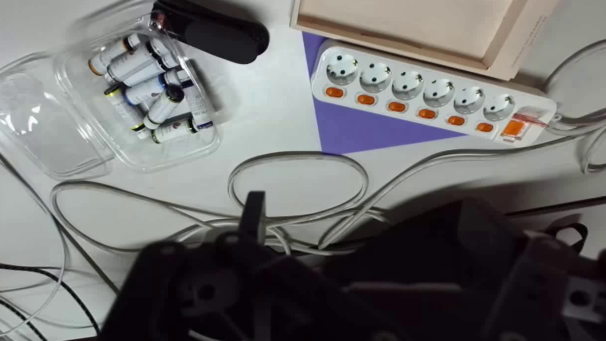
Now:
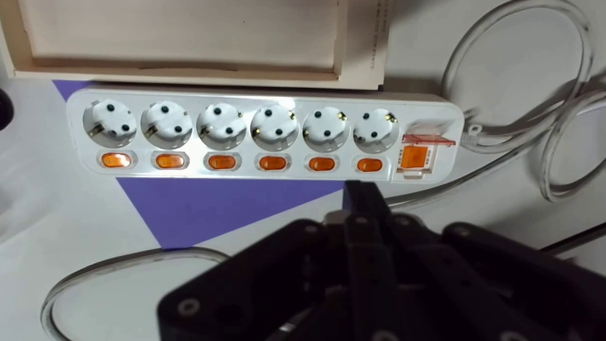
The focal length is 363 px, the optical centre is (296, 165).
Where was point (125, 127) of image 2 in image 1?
[342, 72]
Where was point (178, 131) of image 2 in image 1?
[373, 81]
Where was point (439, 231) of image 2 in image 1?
[501, 178]
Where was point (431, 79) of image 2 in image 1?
[538, 78]
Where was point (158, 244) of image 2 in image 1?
[320, 149]
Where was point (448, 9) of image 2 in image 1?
[570, 35]
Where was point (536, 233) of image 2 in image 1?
[563, 193]
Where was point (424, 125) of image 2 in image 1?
[530, 110]
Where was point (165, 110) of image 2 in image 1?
[371, 66]
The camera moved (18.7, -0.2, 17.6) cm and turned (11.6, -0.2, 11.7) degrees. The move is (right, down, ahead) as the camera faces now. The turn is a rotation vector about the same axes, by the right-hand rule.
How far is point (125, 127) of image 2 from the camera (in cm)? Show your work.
Same point in image 1: (342, 72)
Lens distortion: small
With the camera's turn undone = (342, 72) rotated by (-11.6, 0.2, -11.7) degrees = (330, 140)
Shift in x = 330 − 125 = 205 px
Pixels from centre = 330 − 296 = 34 px
Depth = (focal length × move right − pixels from centre × move ahead) / shift = (363 × 18.7 − 34 × 17.6) / 205 = (6788.1 − 598.4) / 205 = 6189.7 / 205 = 30.2 cm
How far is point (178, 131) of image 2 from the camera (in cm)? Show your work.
Same point in image 1: (373, 81)
Lens distortion: small
With the camera's turn undone = (373, 81) rotated by (-11.6, 0.2, -11.7) degrees = (361, 142)
Shift in x = 361 − 178 = 183 px
Pixels from centre = 361 − 296 = 65 px
Depth = (focal length × move right − pixels from centre × move ahead) / shift = (363 × 18.7 − 65 × 17.6) / 183 = (6788.1 − 1144) / 183 = 5644.1 / 183 = 30.8 cm
